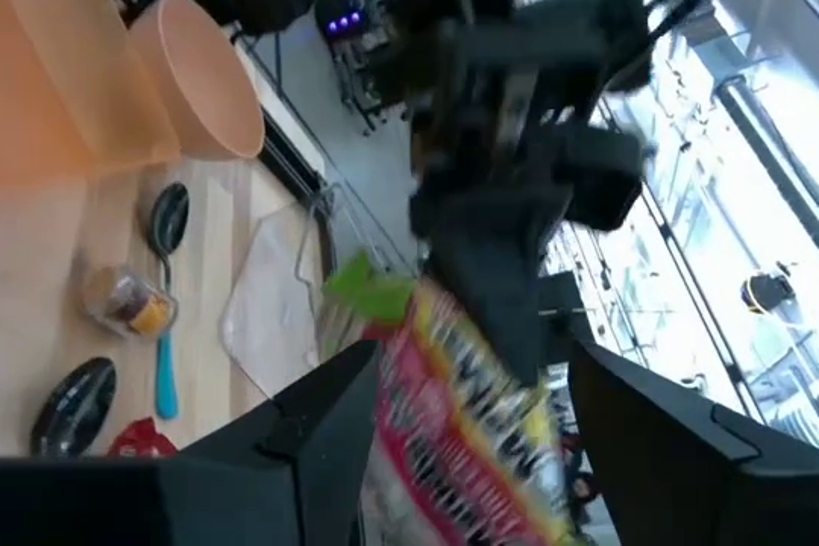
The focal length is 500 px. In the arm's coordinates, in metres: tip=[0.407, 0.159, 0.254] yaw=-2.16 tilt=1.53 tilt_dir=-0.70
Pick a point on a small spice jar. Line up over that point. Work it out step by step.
Small spice jar: pixel (128, 304)
Where the gripper would land: left of the image
Gap right in the image ≈ 0.020 m
Gap up in the image ≈ 0.199 m
Image right, in the arm's axes = (cos(yaw), sin(yaw)) = (cos(-2.16), sin(-2.16)) = (-0.556, -0.831)
Image up, in the arm's axes = (-sin(yaw), cos(yaw)) = (0.831, -0.556)
Move = gap right × image right + gap up × image up = 0.020 × (-0.556, -0.831) + 0.199 × (0.831, -0.556) = (0.154, -0.127) m
Goal = tip + move = (0.407, 0.159) + (0.154, -0.127) = (0.561, 0.032) m
Distance to move = √(0.154² + (-0.127)²) = 0.200 m
Lined up to begin with (within 0.02 m)? 0.200 ≥ 0.02, so no
